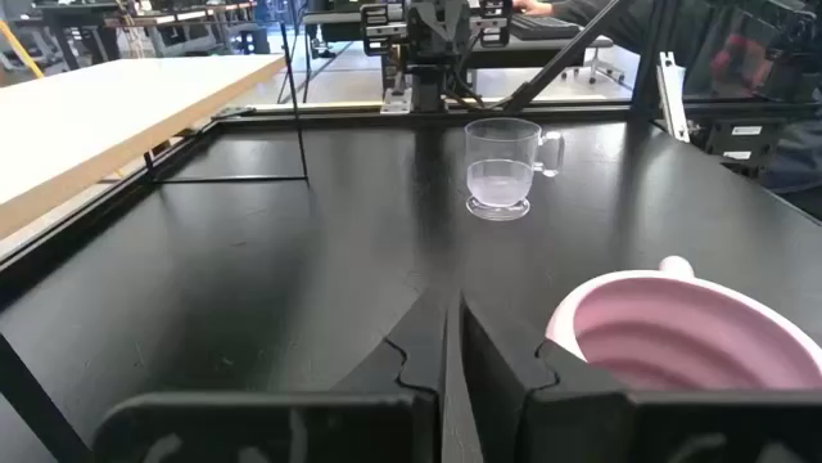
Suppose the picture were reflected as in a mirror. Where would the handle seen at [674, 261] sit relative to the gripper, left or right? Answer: left
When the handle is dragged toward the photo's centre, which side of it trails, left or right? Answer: right
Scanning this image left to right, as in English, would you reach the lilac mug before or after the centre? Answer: after
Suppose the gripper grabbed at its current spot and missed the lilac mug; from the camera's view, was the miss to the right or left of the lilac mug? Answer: left
